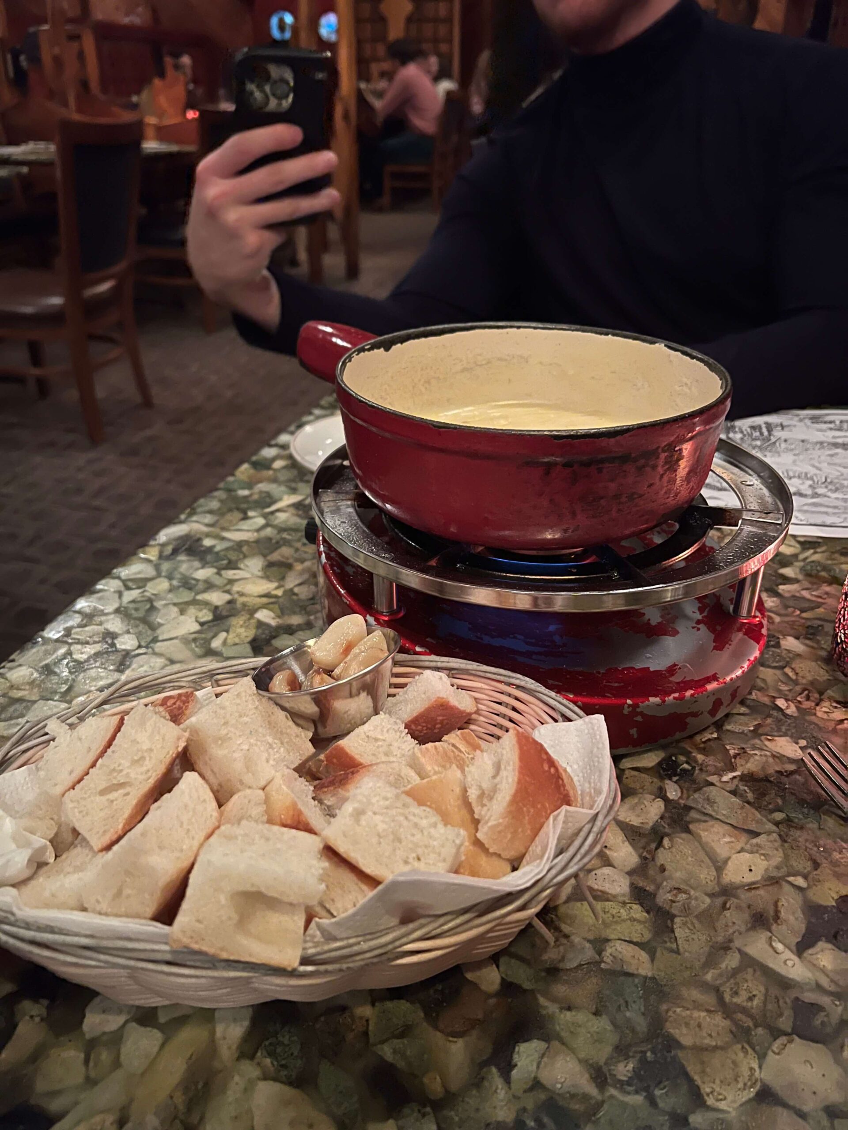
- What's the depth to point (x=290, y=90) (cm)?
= 78.9
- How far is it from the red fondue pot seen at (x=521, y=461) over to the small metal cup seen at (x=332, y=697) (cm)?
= 14.5
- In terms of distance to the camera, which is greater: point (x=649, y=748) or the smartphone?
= smartphone
